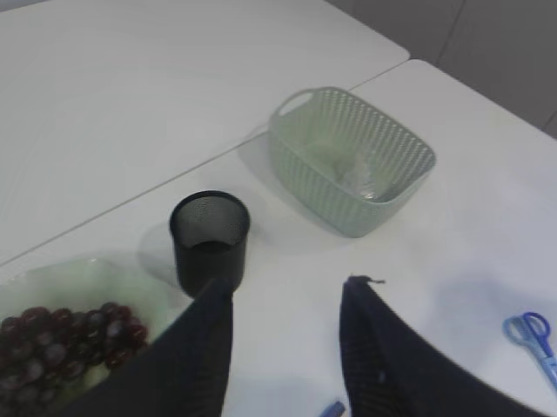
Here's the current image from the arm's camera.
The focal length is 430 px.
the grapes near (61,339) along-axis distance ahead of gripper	8 inches
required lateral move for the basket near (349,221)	Right
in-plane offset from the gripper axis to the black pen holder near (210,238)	Left 4 inches, down 7 inches
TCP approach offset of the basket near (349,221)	15 inches
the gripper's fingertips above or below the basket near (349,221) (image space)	Below
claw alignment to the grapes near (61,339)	Left 8 inches, down 7 inches
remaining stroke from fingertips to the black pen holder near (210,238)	15 inches
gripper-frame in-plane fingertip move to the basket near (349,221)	Right 3 inches, down 6 inches
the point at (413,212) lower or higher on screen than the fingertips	Higher
